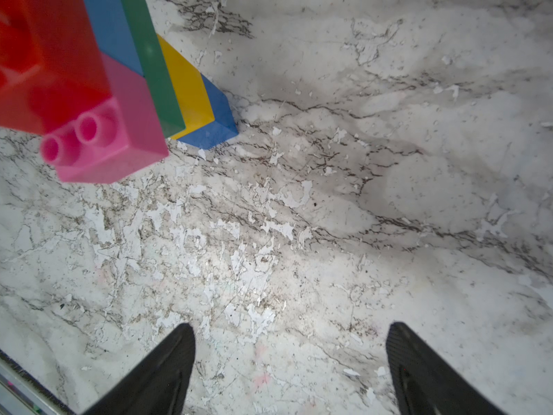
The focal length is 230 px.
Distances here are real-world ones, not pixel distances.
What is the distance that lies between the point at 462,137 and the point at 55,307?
38.6cm

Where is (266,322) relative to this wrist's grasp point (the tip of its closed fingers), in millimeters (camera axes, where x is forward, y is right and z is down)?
(96, -12, 38)

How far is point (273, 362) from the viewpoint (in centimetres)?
19.1

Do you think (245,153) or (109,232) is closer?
(245,153)

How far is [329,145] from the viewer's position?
0.565ft

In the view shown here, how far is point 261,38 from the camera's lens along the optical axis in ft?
0.591

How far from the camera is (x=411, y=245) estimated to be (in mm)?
163

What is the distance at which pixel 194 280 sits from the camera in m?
0.204

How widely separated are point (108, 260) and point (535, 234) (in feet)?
1.110

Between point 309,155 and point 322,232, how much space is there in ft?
0.183

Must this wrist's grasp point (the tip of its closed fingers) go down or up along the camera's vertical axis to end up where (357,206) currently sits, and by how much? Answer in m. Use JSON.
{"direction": "up", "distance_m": 0.050}

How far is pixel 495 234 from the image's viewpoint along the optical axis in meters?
0.150

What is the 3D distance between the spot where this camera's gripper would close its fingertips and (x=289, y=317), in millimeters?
97

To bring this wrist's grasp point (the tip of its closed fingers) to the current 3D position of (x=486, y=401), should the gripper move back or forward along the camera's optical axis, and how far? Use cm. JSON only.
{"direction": "back", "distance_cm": 3.6}

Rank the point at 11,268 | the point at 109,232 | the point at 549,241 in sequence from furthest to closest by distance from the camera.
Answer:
the point at 11,268 > the point at 109,232 > the point at 549,241

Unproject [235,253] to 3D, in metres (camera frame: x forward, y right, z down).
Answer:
(0.194, -0.034, 0.035)

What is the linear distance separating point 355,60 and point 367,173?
7.7cm

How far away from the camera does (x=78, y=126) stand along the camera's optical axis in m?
0.068

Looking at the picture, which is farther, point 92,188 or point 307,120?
point 92,188

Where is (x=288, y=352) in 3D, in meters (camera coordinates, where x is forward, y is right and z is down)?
(0.188, 0.010, 0.110)

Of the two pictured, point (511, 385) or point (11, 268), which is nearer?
point (511, 385)

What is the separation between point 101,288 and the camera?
0.228m

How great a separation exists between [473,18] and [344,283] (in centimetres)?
18.9

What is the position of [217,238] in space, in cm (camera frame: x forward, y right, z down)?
(19.7, -4.9, 2.4)

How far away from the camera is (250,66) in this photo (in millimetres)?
183

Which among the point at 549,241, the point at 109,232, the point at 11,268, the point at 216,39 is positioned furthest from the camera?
the point at 11,268
